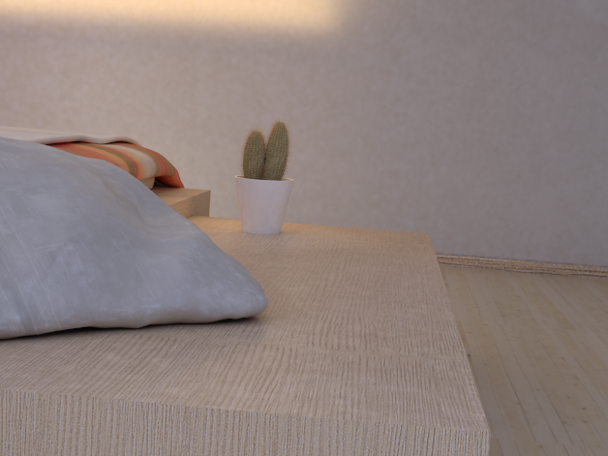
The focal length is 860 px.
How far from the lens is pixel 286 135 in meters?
2.09

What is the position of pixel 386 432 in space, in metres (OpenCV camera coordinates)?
(0.08, 0.19, 0.83)

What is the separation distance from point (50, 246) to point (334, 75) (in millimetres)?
2686

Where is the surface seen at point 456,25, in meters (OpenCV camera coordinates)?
(0.65, -0.86, 3.57)

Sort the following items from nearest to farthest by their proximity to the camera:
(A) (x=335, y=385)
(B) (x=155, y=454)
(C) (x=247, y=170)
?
(B) (x=155, y=454) → (A) (x=335, y=385) → (C) (x=247, y=170)

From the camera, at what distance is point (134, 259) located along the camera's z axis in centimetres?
115

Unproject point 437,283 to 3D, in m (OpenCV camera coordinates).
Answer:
(0.24, 0.10, 1.57)

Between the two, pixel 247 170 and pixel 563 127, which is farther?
pixel 563 127

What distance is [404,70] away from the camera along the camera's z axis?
3.61 metres

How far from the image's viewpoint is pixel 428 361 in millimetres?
1050

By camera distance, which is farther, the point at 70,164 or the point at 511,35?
the point at 511,35

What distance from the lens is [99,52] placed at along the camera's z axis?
3.75 metres

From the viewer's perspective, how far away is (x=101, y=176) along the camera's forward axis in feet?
4.41

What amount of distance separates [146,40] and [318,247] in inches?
83.2

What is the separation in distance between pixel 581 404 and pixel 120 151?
1.24m

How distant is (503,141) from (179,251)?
8.72ft

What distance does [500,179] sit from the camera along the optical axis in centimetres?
363

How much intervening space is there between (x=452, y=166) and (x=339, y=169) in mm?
487

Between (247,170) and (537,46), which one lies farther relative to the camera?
(537,46)

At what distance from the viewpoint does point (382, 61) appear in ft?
11.9

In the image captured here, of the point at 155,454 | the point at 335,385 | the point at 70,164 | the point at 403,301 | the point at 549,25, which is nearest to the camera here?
the point at 155,454

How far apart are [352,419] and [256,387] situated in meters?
0.13

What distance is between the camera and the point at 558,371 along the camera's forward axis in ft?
7.09
